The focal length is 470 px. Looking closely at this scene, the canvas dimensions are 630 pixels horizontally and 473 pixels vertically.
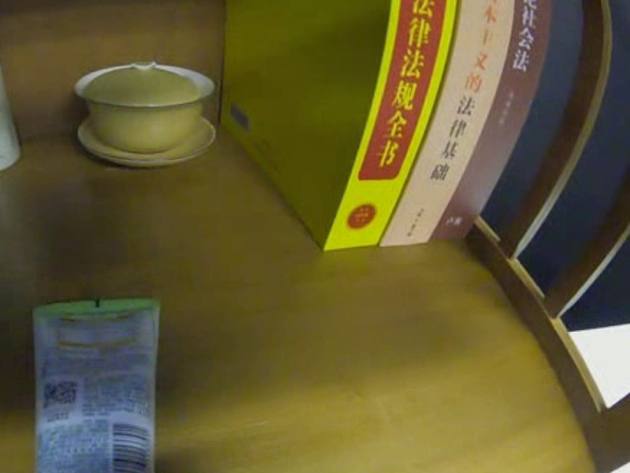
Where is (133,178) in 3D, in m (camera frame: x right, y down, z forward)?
(-0.119, -0.048, 0.304)

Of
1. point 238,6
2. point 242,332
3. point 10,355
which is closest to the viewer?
point 10,355

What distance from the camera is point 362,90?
0.22 m

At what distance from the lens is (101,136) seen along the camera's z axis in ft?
1.00

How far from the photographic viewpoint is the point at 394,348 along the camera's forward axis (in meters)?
0.26

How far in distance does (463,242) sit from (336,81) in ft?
0.58

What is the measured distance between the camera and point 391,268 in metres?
0.30

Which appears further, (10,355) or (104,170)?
(104,170)

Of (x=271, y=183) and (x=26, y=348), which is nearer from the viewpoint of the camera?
(x=26, y=348)

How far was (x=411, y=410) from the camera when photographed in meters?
0.24

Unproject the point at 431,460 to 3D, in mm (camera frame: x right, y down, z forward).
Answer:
(74, 124, 223)

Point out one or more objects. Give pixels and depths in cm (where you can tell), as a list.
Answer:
- white squeeze tube (94, 437)
- saucer (147, 160): 31.0 cm
- wooden countertop (313, 379): 23.1 cm

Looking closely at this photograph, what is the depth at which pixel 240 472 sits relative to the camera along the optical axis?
183 mm

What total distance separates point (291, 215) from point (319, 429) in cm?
15.6

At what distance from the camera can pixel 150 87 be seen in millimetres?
294

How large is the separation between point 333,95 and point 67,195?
18.1cm

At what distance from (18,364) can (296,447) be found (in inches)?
5.61

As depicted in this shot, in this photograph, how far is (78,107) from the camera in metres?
0.32
